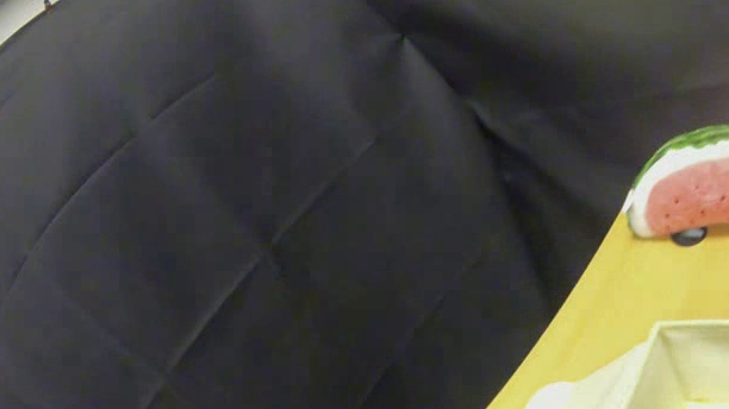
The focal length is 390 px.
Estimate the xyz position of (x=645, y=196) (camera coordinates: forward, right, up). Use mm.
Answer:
(437, 376, 30)

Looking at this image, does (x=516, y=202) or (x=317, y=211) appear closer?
(x=317, y=211)

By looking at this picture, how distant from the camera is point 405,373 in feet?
2.588

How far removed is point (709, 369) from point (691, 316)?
182 millimetres

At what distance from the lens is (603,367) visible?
353 millimetres

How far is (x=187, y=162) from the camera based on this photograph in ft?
2.297

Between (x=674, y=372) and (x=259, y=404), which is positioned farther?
(x=259, y=404)

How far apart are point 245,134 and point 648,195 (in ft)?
2.298

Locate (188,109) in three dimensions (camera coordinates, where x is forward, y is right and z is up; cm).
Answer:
(70.9, -35.6, 22.8)

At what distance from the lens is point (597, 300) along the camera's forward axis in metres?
0.467

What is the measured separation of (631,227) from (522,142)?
1.328 feet

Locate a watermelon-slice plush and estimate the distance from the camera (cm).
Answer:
(716, 187), 33.0 cm

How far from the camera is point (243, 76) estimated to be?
2.461 ft

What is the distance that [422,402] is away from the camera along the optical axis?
794 millimetres

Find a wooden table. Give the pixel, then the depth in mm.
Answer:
[633,291], 427 mm

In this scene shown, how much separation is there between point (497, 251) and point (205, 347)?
0.711 meters

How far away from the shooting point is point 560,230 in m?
0.921

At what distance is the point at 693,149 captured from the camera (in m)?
0.369

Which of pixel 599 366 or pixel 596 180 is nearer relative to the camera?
pixel 599 366
